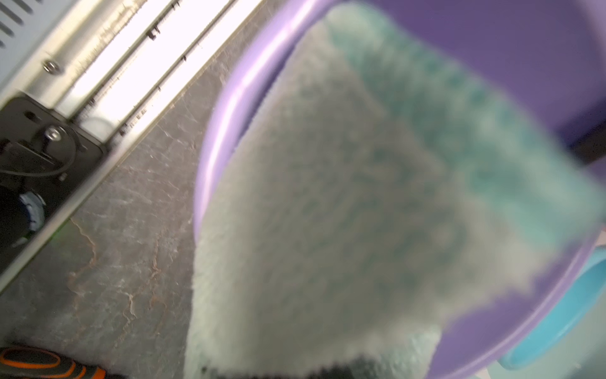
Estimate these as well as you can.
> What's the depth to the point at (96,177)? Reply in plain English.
21.7 cm.
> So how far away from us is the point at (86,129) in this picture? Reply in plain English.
Depth: 20.3 cm.
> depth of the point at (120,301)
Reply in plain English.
Somewhere near 27.6 cm.
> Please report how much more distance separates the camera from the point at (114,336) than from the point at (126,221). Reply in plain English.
The point at (114,336) is farther by 4.8 cm.
